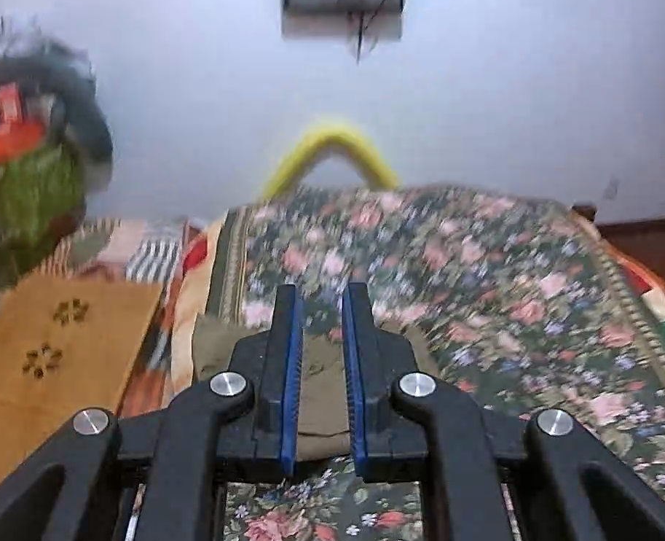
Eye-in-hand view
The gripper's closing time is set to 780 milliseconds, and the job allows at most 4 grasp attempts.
> The floral bedspread located at (504, 285): less than 170 cm from camera? Return JSON.
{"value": true}
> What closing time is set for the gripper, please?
780 milliseconds
> Estimate the distance from the camera to the spot at pixel (66, 150). (in cm) Return JSON.
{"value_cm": 141}
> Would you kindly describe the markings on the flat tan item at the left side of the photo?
It has dark, flower-shaped markings that look like cut-outs.
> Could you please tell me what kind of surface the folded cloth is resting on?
It is resting on a bed-like surface covered with a patterned fabric.
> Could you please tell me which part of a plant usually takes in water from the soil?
The roots
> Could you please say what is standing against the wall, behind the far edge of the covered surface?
A bent yellow tube-like object
> which one closer to camera, the point located at (45, 351) or the spot at pixel (462, 4)? Return JSON.
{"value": "point located at (45, 351)"}
> For the bent yellow tube located at (336, 146) and the olive pants located at (213, 336), whose distance to the camera is larger? Return JSON.
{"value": "bent yellow tube"}
